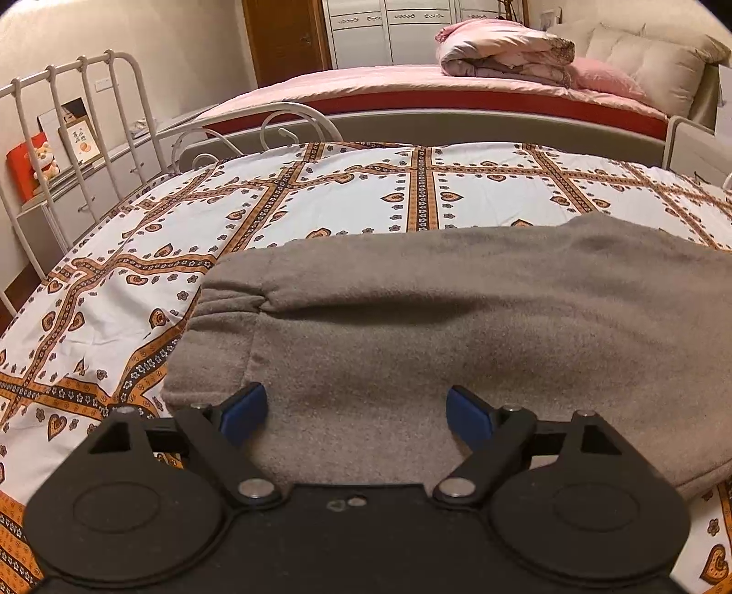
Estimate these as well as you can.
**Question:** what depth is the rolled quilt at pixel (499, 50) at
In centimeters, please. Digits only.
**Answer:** 89.9

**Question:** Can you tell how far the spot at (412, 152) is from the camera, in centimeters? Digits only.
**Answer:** 48.5

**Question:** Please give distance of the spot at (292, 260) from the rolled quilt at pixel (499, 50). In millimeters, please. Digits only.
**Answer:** 1281

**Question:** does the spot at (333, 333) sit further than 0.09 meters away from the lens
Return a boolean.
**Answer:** True

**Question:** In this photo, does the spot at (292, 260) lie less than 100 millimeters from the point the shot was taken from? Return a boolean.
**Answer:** False

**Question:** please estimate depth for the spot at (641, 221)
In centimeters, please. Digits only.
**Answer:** 29.6

